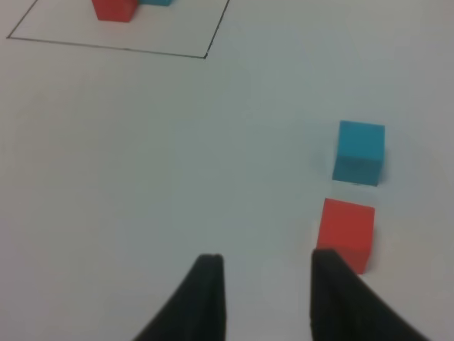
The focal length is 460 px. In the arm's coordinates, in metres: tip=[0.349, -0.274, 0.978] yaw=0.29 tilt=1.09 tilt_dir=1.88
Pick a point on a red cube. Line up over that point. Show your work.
Red cube: pixel (346, 227)
Spot straight below the gripper: below the image
Error right in the image ≈ 0.067 m
Error up in the image ≈ 0.132 m
Image right, in the arm's axes = (cos(yaw), sin(yaw)) = (cos(0.29), sin(0.29)) = (0.958, 0.286)
Image up, in the arm's axes = (-sin(yaw), cos(yaw)) = (-0.286, 0.958)
Move = error right * image right + error up * image up = 0.067 * (0.958, 0.286) + 0.132 * (-0.286, 0.958) = (0.026, 0.146) m
New position = tip + move = (0.349, -0.274) + (0.026, 0.146) = (0.375, -0.128) m
Distance to move = sqrt(0.026^2 + 0.146^2) = 0.148 m
Lined up already (within 0.02 m)? 0.148 >= 0.02, so no
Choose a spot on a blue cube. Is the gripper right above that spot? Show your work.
Blue cube: pixel (359, 160)
Spot straight below the gripper: below the image
Error right in the image ≈ 0.088 m
Error up in the image ≈ 0.202 m
Image right, in the arm's axes = (cos(yaw), sin(yaw)) = (cos(0.29), sin(0.29)) = (0.958, 0.286)
Image up, in the arm's axes = (-sin(yaw), cos(yaw)) = (-0.286, 0.958)
Move = error right * image right + error up * image up = 0.088 * (0.958, 0.286) + 0.202 * (-0.286, 0.958) = (0.027, 0.219) m
New position = tip + move = (0.349, -0.274) + (0.027, 0.219) = (0.376, -0.055) m
Distance to move = sqrt(0.027^2 + 0.219^2) = 0.221 m
Lined up (within 0.02 m)? 0.221 >= 0.02, so no
